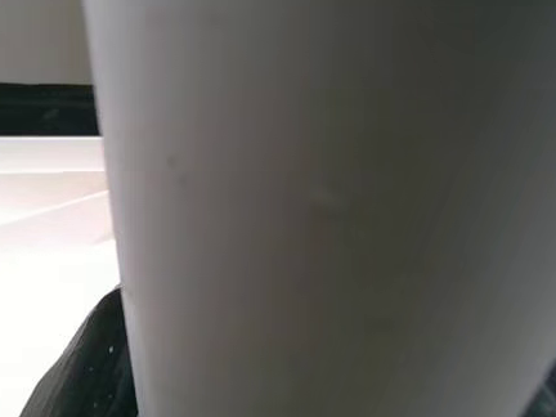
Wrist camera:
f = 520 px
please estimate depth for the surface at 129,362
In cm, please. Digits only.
6.4

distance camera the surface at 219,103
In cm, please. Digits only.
5.1

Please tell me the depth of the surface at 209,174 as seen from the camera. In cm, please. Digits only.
5.4

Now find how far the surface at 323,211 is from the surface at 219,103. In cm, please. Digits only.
1.5

